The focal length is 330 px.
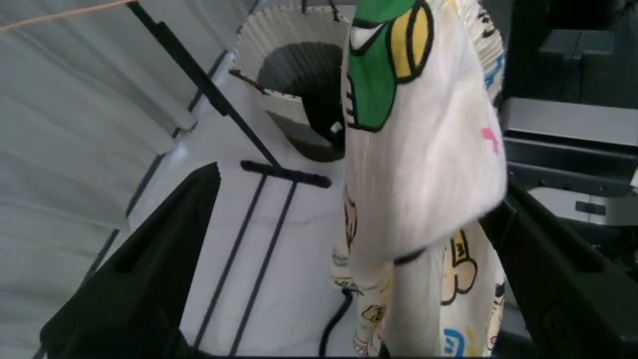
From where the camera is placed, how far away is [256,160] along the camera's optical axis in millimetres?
1377

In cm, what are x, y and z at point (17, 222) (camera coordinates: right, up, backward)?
(-101.1, -13.8, -107.8)

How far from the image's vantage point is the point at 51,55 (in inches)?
41.06

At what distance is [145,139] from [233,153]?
386 millimetres

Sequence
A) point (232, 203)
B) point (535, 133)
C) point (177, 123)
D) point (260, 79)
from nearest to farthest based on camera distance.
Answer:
1. point (535, 133)
2. point (260, 79)
3. point (232, 203)
4. point (177, 123)

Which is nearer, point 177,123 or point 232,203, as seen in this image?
point 232,203

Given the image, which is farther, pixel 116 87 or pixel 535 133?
pixel 116 87

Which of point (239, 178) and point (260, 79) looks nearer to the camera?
point (260, 79)

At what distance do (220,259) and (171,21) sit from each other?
105.3 centimetres

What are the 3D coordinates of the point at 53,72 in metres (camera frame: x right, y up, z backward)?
(-0.885, 0.369, -1.070)

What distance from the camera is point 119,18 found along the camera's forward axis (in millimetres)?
1208

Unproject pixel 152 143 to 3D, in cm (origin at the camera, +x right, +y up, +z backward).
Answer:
(-73.1, 17.2, -142.3)

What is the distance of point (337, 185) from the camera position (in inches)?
48.34

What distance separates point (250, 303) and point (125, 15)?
1.179m

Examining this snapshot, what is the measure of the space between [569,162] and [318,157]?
915 mm

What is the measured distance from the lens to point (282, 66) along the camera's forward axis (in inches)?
49.21

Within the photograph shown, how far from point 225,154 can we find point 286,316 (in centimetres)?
74.4

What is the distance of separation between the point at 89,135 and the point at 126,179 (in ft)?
0.788

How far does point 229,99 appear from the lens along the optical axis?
1.580m

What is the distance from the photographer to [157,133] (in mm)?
1408

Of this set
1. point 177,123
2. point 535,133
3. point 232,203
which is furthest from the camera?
point 177,123

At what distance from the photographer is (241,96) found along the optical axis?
156.9cm

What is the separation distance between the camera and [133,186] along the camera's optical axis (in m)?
1.420
